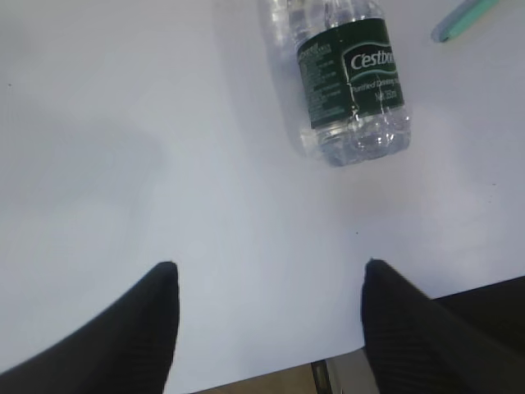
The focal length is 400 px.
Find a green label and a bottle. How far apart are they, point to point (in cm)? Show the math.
Green label: pixel (349, 70), depth ≈ 24.1 cm
Bottle: pixel (359, 119), depth ≈ 24.4 cm
Offset across the image ≈ 3.0 cm
Depth offset = 24.4 − 24.1 = 0.3 cm
Distance = √(offset across the image² + depth offset²) = √(3.0² + 0.3²) = 3.0 cm
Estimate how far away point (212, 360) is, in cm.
31.4
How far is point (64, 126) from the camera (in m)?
0.302
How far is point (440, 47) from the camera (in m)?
0.295
